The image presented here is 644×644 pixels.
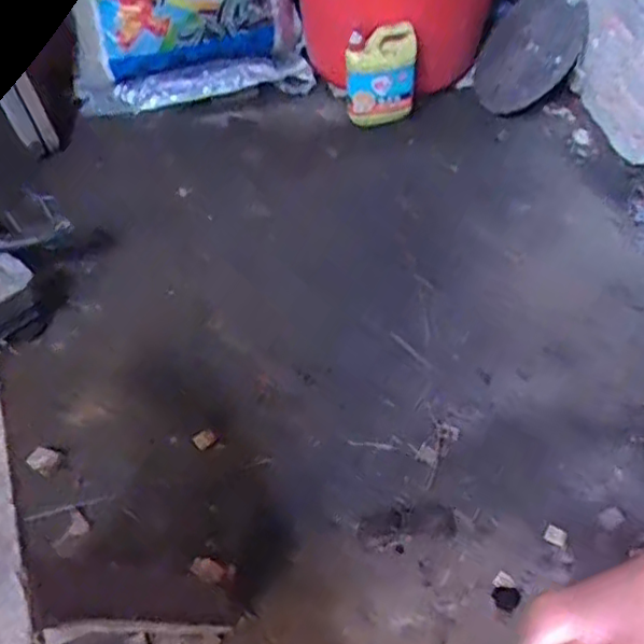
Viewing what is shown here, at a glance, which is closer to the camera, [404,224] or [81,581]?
[81,581]

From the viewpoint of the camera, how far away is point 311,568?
914 mm

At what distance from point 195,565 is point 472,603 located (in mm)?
364

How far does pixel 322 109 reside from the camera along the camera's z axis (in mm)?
1617

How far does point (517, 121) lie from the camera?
1.589 m

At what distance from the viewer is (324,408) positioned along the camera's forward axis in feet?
3.788

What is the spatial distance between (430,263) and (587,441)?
0.402 metres

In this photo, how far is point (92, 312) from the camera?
1277 millimetres

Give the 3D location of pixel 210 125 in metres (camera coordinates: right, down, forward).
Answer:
(-0.251, -0.443, 1.544)

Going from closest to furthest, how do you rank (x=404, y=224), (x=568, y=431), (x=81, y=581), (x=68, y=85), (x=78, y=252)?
(x=81, y=581) < (x=568, y=431) < (x=404, y=224) < (x=78, y=252) < (x=68, y=85)

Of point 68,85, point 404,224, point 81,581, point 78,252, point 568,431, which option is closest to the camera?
point 81,581

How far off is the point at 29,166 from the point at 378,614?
3.700ft

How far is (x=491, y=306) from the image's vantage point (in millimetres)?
1216

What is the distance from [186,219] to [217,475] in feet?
2.018

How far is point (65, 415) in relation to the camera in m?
1.089

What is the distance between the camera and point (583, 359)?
1.131 m

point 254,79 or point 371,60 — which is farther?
point 254,79

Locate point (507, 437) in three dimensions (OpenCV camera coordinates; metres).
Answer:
(0.275, 0.171, 1.014)

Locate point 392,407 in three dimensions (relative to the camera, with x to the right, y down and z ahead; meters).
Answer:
(0.113, 0.137, 1.096)

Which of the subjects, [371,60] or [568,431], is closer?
[568,431]

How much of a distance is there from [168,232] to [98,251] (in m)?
0.158

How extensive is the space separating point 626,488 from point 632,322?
1.093ft

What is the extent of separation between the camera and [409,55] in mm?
1488
